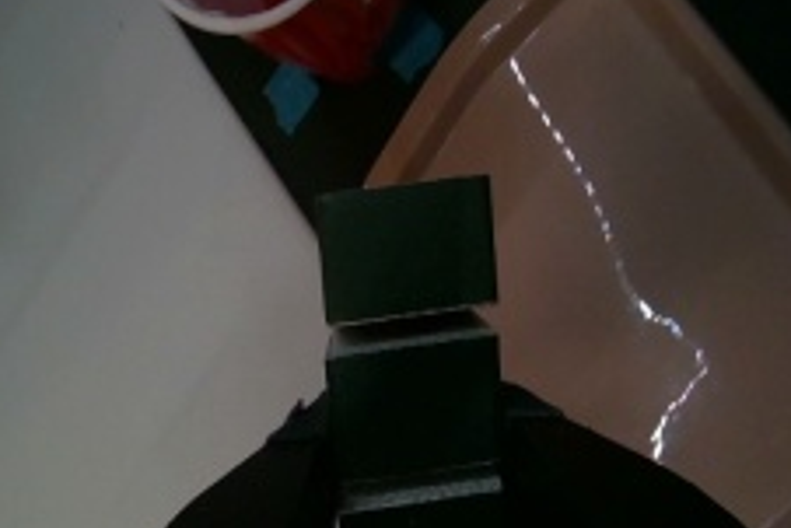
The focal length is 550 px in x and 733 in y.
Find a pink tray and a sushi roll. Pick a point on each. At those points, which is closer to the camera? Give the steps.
Pink tray: pixel (631, 148), depth ≈ 24.4 cm
Sushi roll: pixel (407, 267), depth ≈ 11.9 cm
Compare the depths: 11.9 < 24.4
Closer to the camera: sushi roll
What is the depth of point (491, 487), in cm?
11.7
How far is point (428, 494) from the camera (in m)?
0.12
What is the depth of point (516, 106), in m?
0.26
